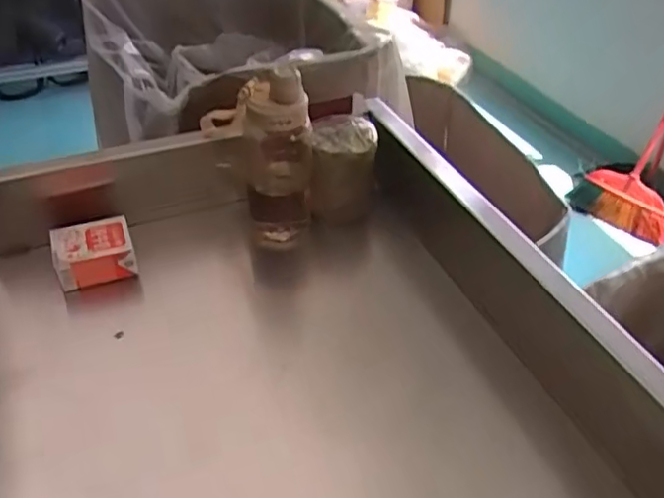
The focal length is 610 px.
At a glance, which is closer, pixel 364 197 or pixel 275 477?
pixel 275 477

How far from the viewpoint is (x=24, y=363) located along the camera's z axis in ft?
2.077

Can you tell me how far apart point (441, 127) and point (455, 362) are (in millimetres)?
1118

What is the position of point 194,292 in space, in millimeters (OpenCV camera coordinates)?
(-169, 54, 742)

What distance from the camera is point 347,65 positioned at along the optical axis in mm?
913

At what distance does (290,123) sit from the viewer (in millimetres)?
674

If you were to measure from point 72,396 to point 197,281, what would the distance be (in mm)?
211

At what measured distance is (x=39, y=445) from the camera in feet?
1.782

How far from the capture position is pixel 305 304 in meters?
0.720

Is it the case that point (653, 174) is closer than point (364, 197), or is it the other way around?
point (364, 197)

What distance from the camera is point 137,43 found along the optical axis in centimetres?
115.7

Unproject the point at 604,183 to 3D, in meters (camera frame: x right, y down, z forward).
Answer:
(0.975, -0.235, 2.173)

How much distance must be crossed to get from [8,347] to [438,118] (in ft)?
4.054

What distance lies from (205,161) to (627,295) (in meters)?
0.624

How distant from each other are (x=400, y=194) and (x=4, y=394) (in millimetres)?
524

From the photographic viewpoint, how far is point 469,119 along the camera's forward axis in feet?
5.066

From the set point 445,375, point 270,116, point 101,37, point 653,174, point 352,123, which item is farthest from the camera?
point 653,174

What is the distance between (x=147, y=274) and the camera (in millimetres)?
751

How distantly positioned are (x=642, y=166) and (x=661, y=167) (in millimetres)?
65

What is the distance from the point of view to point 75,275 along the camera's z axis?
2.268 feet

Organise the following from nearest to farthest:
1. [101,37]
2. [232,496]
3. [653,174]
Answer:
[232,496] < [101,37] < [653,174]

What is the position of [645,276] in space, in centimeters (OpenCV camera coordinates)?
(44.9, 3.9, 86.9)

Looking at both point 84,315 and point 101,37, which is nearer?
point 84,315
